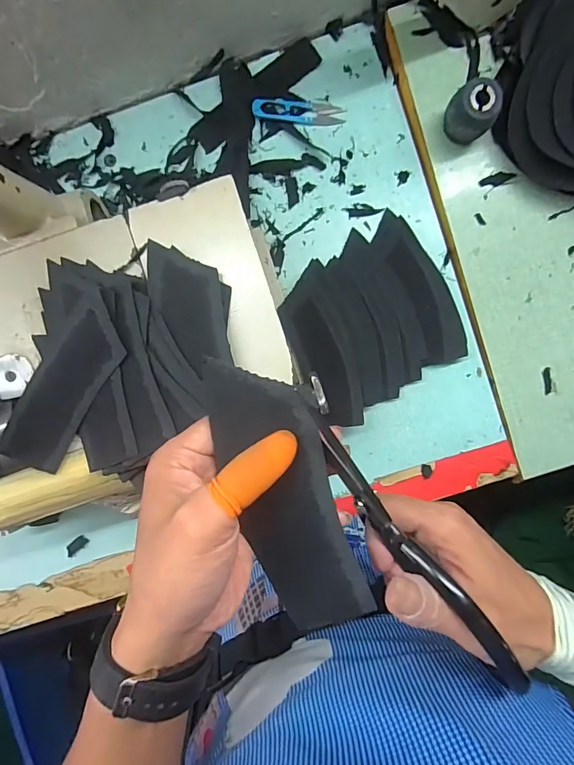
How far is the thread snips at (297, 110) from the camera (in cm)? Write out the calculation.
Endpoints: (252, 108), (344, 120)
True size: about 10.4 cm
Apparent size = sqrt((344 - 252)^2 + (120 - 108)^2) = 93 px
Focal length: about 410 px
Depth = focal length * true size / apparent size = 410 * 10.4 / 93 = 45.8 cm
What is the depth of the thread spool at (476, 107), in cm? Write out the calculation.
Endpoints: (495, 80), (450, 140)
True size: about 7.7 cm
Apparent size = sqrt((495 - 450)^2 + (140 - 80)^2) = 75 px
Depth = focal length * true size / apparent size = 410 * 7.7 / 75 = 42.1 cm
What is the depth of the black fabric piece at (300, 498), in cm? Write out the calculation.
Endpoints: (214, 358), (305, 632)
True size: about 15.2 cm
Apparent size = sqrt((305 - 214)^2 + (632 - 358)^2) = 289 px
Depth = focal length * true size / apparent size = 410 * 15.2 / 289 = 21.6 cm
